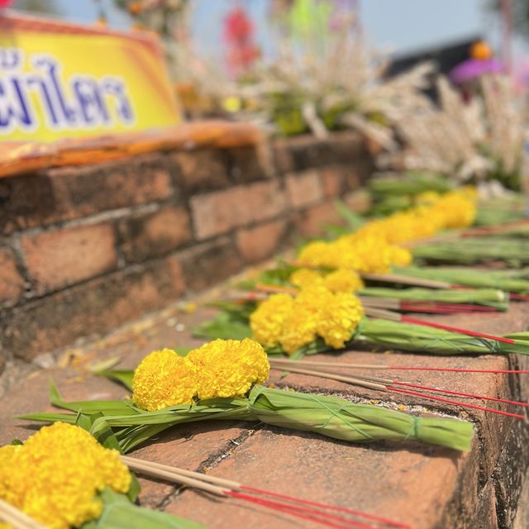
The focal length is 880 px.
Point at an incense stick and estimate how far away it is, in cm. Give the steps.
Location: (397, 389)
Edge pixels: (270, 364), (523, 417)
Apparent size = √((523 - 270)² + (417 - 364)²) = 258 px
Real size ≈ 16.0 cm
Distance from the camera = focal length × real size / apparent size = 880 × 16.0 / 258 = 54.6 cm
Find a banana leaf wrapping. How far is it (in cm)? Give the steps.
Location: (269, 412)
Edge pixels: (25, 415), (471, 425)
Apparent size = √((471 - 25)² + (425 - 415)²) = 446 px
Real size ≈ 26.0 cm
Distance from the camera = focal length × real size / apparent size = 880 × 26.0 / 446 = 51.3 cm
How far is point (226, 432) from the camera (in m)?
0.531
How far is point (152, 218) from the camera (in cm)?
77.1
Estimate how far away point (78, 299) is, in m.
0.691
